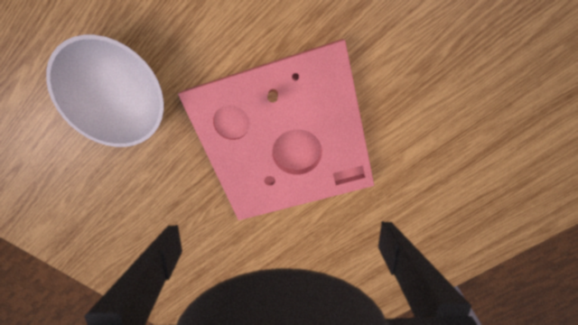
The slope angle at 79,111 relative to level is 57 degrees.
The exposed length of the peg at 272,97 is 1.3 centimetres.
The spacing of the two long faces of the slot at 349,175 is 1.5 centimetres.
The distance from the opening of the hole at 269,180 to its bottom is 0.6 centimetres.
